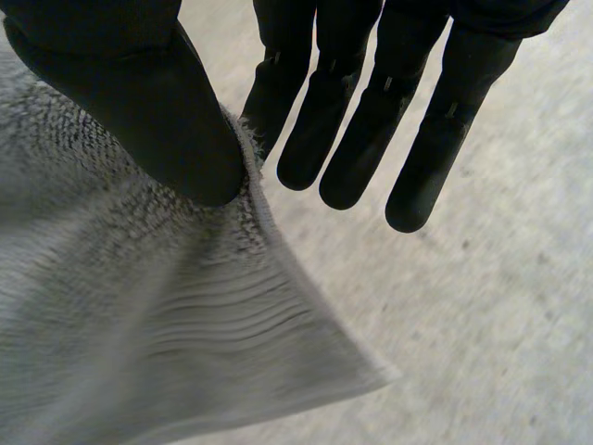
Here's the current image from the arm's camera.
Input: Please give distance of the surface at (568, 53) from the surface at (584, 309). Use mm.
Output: They're about 397mm apart.
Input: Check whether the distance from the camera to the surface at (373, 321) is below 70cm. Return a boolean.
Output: True
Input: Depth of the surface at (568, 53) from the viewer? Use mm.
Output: About 574mm.
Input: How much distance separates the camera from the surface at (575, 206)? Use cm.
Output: Its depth is about 53.0cm.
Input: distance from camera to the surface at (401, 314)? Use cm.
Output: Depth: 51.8cm.
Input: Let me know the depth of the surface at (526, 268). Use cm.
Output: 51.8cm, roughly.
